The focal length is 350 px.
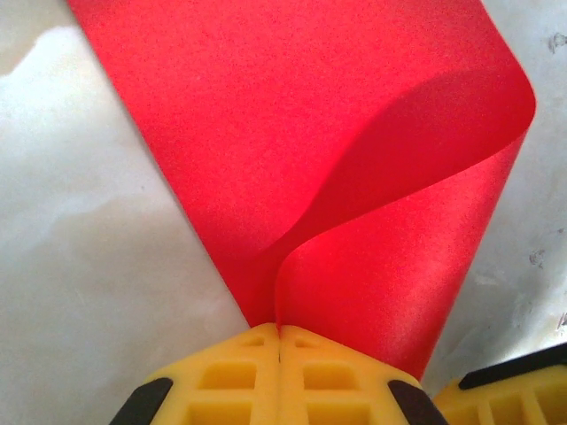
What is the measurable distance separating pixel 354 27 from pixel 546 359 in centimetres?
10.0

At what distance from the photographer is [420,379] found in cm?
11.6

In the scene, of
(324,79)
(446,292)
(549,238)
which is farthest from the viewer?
(549,238)

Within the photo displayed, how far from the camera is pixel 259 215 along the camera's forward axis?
0.087m

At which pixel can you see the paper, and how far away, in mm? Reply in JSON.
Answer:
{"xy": [354, 177], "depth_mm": 95}

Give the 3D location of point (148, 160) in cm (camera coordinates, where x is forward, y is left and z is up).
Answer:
(7.7, 2.8, 1.2)

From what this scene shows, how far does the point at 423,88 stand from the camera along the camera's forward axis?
3.91 inches

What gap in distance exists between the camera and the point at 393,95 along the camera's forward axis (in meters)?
0.096

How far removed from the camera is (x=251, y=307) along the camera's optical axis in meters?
0.090

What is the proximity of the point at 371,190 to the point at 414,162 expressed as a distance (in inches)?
0.65

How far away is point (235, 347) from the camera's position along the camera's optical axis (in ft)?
0.253

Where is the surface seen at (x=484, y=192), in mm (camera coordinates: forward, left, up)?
(114, -68, 8)

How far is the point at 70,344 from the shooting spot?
0.250 feet

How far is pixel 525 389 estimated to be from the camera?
0.286ft

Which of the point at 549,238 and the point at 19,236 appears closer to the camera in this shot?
the point at 19,236

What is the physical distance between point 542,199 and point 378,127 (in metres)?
0.081

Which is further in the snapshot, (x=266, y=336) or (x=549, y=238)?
(x=549, y=238)

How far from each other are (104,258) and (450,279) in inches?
4.03
